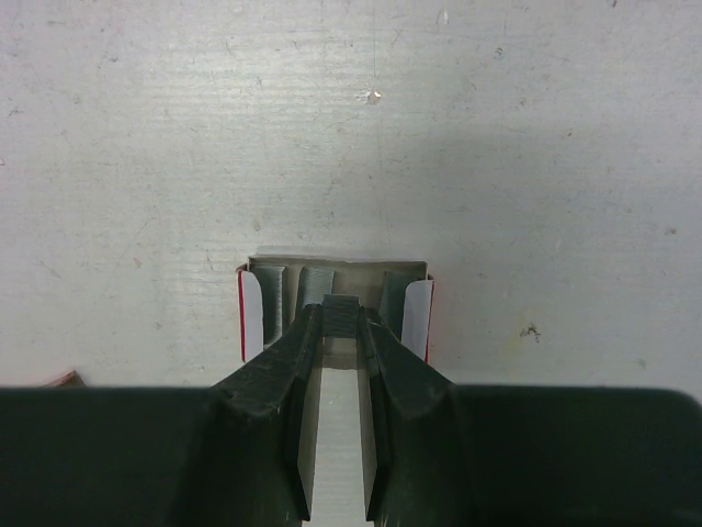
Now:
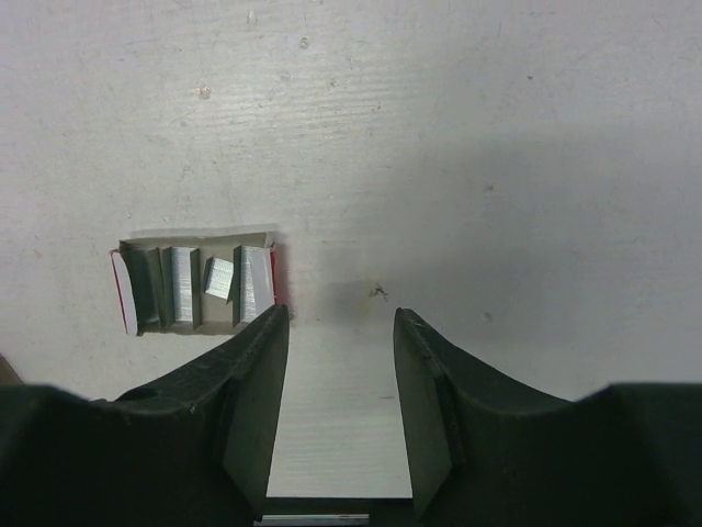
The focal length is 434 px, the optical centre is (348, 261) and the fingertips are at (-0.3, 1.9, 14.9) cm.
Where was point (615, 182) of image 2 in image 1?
out of view
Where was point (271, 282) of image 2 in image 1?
[428, 316]
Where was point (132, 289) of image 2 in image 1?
[262, 312]
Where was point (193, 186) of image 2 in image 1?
[341, 201]
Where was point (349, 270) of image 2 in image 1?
[503, 307]
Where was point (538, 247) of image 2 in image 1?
out of view
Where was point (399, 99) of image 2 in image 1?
[593, 127]
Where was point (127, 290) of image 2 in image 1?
[255, 313]
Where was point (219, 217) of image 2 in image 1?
[365, 239]
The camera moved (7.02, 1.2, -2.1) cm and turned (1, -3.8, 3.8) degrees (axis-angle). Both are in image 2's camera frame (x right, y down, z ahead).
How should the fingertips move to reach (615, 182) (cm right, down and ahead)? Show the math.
Match in image 1: out of view, so can't triangulate
Estimated depth ≈ 16.0 cm
Right of the camera ≈ 10.0 cm
Down from the camera ≈ -3.0 cm
From the fingertips = (right, down, depth) - fingertips = (10.0, -3.0, 16.0) - (-0.3, 1.9, 14.9) = (10.3, -4.9, 1.1) cm
If I closed now, would that point be between the fingertips? no
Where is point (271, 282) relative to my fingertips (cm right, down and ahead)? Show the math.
Match in image 1: (428, 316)
Lens distortion: small
Without the rotation = (428, 316) rotated by (-1, 3.8, -3.8) degrees = (462, 318)
Disparity in x = 462 - 271 = 191 px
Pixels from centre = 462 - 348 = 114 px
Depth = (focal length × move right - pixels from centre × move ahead) / disparity = (434 × 7.02 - 114 × (-2.1)) / 191 = (3046.68 - (-239.4)) / 191 = 3286.08 / 191 = 17.2 cm
Right of the camera = (x - centre x) × depth / focal length = (271 - 348) × 17.2 / 434 = -3.1 cm
Down from the camera = (y - centre y) × depth / focal length = (282 - 261) × 17.2 / 434 = 0.8 cm
From the fingertips = (right, down, depth) - fingertips = (-3.1, 0.8, 17.2) - (-0.3, 1.9, 14.9) = (-2.8, -1.1, 2.3) cm
If I closed now, would that point be between the fingertips? no
